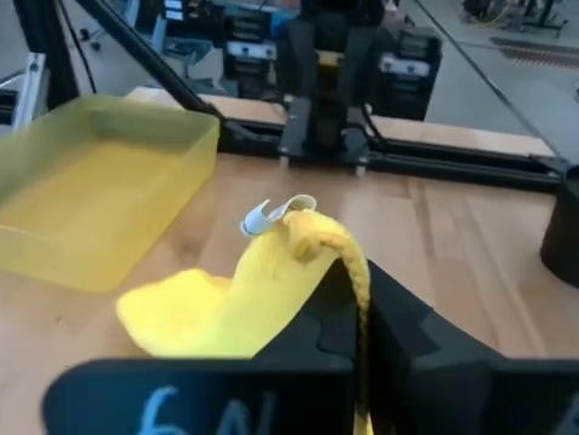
Q: Which of pixel <18, 266> and pixel <514, 115> is at the front, depth-wise?
A: pixel <18, 266>
Q: What depth would a depth sensor at the camera report for pixel <117, 341> (inches)?
A: 12.7
Q: Tell me the distance from the viewpoint to pixel <196, 251>. [inches]
A: 16.0
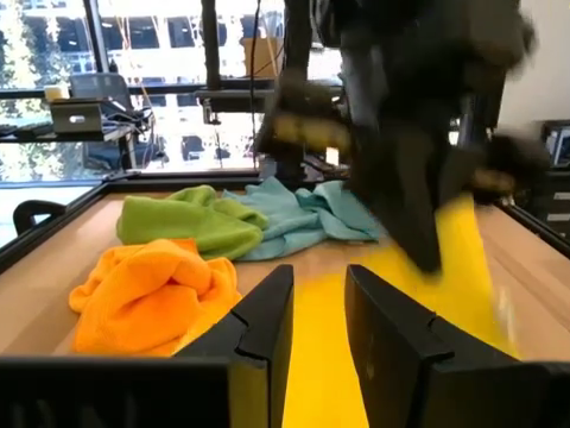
Q: Which of pixel <337, 342> and pixel <387, 389> is at the front, depth-wise?
A: pixel <387, 389>
Q: What depth would a depth sensor at the camera report for pixel <116, 62> (inches)?
A: 124.4
Q: Tell me the distance from the viewpoint to pixel <329, 356>. [inches]
A: 13.0
